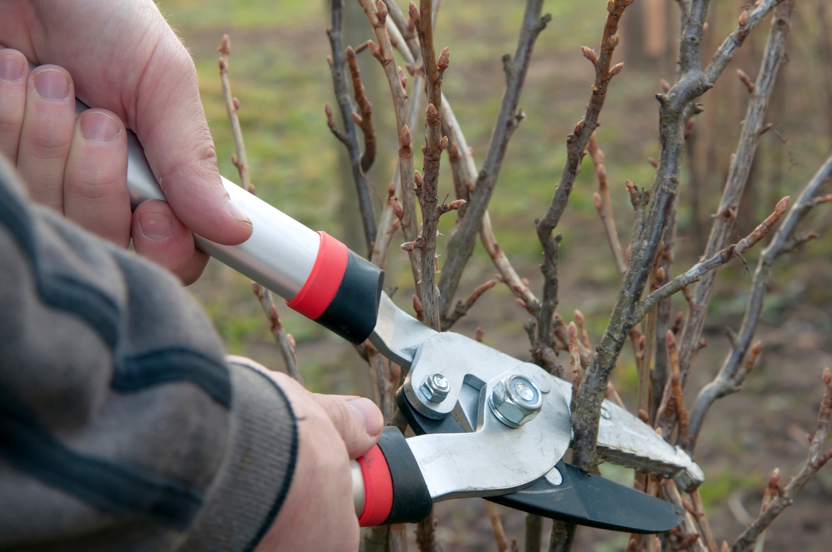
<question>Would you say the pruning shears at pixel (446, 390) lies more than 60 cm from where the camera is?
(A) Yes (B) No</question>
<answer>B</answer>
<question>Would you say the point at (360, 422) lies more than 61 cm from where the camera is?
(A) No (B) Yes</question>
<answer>A</answer>
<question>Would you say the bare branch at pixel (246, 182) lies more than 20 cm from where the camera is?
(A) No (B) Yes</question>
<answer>B</answer>
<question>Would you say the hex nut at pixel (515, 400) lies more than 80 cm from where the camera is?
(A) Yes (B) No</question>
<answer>B</answer>
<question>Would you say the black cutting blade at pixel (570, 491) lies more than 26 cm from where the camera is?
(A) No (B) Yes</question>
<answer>B</answer>
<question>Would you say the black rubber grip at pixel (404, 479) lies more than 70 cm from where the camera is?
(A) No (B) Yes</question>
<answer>A</answer>
